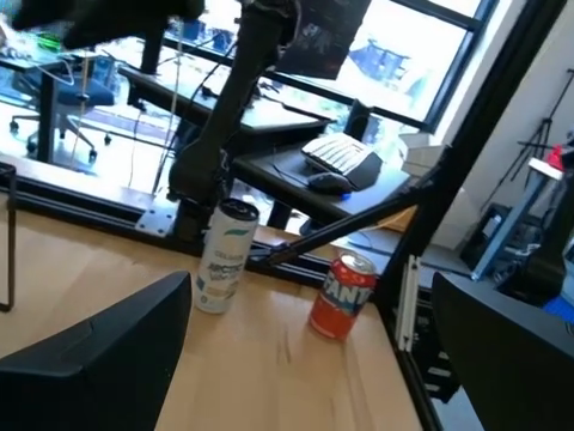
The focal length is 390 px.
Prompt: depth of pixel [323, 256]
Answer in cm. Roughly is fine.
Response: 77

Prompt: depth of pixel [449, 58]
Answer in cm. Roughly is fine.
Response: 343

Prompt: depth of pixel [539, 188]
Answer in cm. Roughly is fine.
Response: 255

